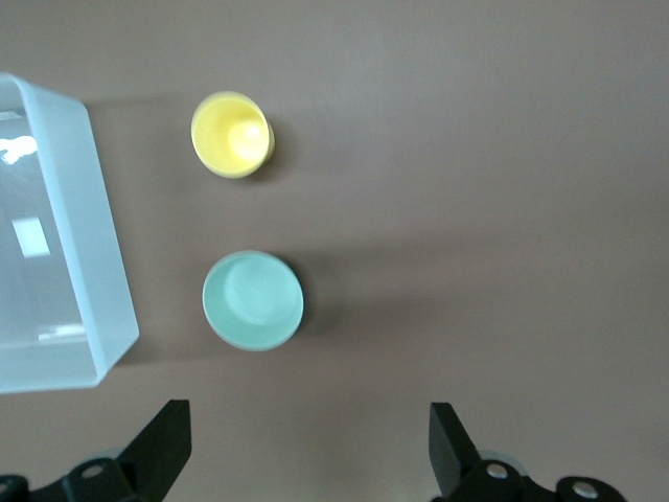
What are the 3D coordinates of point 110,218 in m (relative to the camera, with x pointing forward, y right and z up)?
(0.502, -0.284, 0.047)

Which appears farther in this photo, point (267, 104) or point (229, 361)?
point (229, 361)

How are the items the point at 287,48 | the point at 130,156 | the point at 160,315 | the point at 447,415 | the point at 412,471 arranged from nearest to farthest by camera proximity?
the point at 447,415
the point at 287,48
the point at 130,156
the point at 160,315
the point at 412,471

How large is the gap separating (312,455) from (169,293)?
0.308 meters

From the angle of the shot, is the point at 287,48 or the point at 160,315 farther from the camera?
the point at 160,315

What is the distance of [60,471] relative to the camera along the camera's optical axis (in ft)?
2.013

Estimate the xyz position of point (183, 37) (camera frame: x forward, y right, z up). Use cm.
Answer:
(44.8, -17.2, 24.4)

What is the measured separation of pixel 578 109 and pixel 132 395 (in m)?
0.682

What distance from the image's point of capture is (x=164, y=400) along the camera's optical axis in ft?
1.879

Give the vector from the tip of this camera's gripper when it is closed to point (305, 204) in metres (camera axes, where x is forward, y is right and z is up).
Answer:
(0.329, -0.029, 0.124)

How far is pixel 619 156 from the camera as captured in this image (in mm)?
462

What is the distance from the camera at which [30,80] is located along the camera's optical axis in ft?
1.531

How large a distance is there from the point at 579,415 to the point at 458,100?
0.451m

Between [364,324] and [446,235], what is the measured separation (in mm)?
155

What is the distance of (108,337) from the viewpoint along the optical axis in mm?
468

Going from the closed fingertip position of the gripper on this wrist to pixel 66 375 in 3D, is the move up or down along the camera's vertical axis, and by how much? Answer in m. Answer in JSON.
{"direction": "down", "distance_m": 0.077}

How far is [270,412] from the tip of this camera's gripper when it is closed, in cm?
44.5

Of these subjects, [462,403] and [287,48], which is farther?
[462,403]

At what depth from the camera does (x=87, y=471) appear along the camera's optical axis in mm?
102

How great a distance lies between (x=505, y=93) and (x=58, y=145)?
18.94 inches

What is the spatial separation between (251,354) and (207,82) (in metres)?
0.345

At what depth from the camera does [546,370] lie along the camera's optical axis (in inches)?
21.11

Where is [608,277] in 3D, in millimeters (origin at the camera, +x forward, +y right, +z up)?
(500, 338, -28)

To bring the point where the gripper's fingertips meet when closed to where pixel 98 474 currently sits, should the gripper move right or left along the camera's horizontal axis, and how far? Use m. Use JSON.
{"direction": "left", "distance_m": 0.050}

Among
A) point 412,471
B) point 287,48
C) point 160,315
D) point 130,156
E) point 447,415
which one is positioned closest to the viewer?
point 447,415

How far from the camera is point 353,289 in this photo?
518 mm

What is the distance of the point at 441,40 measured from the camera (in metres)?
0.438
